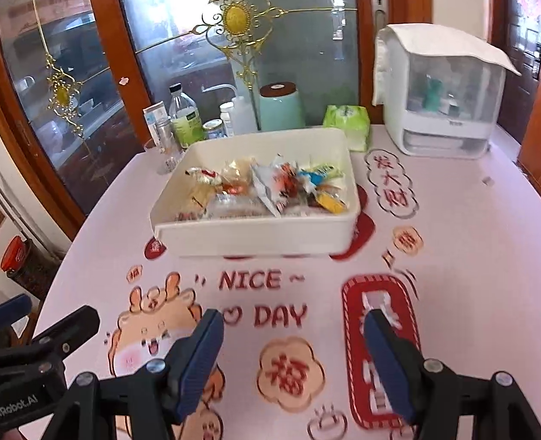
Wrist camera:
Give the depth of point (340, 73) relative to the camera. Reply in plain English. Point (340, 73) sits 59.9 cm from the camera.
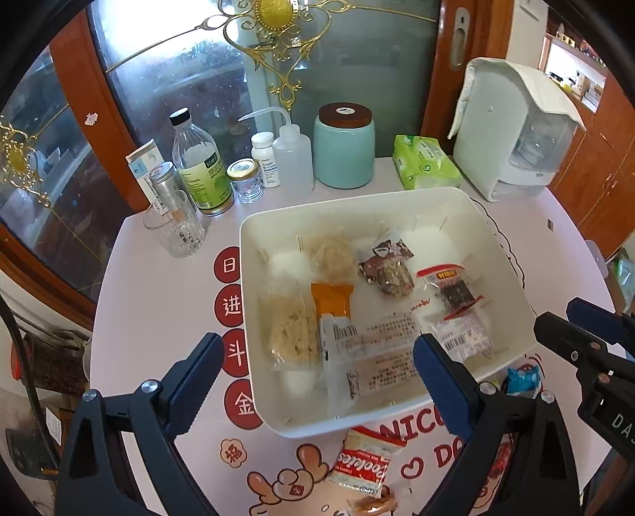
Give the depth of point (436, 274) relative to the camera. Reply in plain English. Point (436, 274) sits 31.3 cm from the camera.
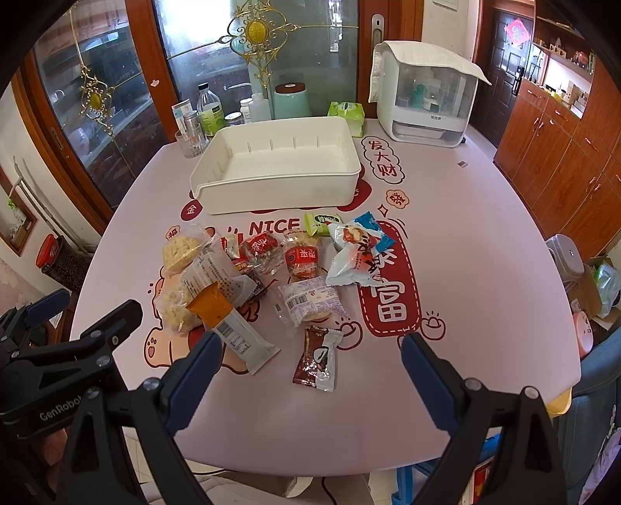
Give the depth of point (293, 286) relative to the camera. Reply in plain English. Point (293, 286) sits 31.0 cm from the camera.
